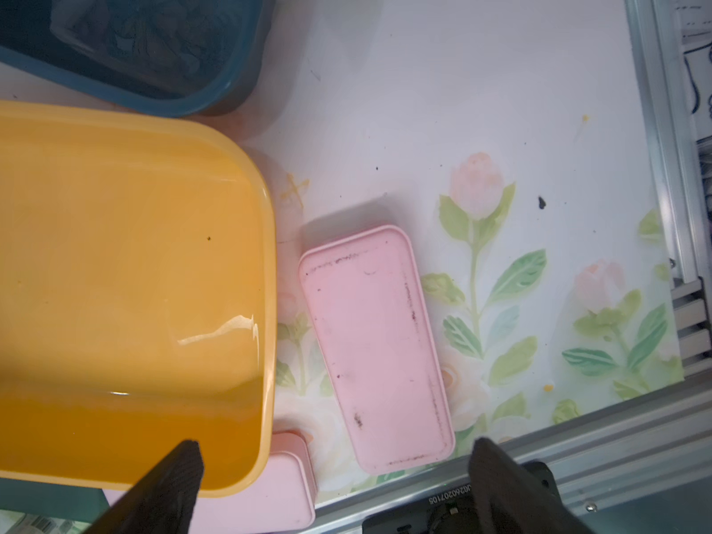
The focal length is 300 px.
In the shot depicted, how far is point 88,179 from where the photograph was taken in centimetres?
22.3

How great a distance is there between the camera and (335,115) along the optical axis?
226 millimetres

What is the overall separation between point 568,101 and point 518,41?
0.178 feet

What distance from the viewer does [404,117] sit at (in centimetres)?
22.9

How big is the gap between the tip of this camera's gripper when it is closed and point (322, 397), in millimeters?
200

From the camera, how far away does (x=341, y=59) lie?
219 millimetres

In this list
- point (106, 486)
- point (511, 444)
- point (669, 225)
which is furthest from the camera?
point (511, 444)

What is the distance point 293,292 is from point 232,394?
0.112m

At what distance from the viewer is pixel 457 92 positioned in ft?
0.748

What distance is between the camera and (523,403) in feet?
0.951

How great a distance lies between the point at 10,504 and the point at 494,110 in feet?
1.867

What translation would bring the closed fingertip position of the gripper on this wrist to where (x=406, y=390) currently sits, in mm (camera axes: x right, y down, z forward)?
(47, 41, 154)

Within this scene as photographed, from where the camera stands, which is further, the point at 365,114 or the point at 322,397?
the point at 322,397

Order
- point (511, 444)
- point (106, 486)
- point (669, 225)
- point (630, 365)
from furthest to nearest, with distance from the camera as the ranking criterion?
point (511, 444) → point (630, 365) → point (669, 225) → point (106, 486)

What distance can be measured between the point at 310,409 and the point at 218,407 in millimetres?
86

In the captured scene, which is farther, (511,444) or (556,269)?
(511,444)

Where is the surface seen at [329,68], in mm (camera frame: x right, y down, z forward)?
(-20, -133, 219)

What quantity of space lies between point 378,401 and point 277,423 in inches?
4.34

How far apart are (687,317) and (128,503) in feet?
1.316

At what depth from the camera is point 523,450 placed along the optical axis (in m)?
0.303

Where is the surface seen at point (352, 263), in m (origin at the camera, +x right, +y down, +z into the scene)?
(-0.004, -0.002, 0.220)

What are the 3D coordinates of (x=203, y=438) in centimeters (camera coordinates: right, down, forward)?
(-13.1, 13.7, 24.1)

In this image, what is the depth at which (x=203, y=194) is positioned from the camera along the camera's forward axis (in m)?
0.228

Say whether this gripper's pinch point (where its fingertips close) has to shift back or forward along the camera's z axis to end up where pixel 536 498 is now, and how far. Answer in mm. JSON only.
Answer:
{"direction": "back", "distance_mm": 24}

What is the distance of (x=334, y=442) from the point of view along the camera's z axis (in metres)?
0.293

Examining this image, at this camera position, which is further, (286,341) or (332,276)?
(286,341)

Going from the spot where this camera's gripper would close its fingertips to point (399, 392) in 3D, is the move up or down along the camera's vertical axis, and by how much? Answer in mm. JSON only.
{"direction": "down", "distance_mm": 43}
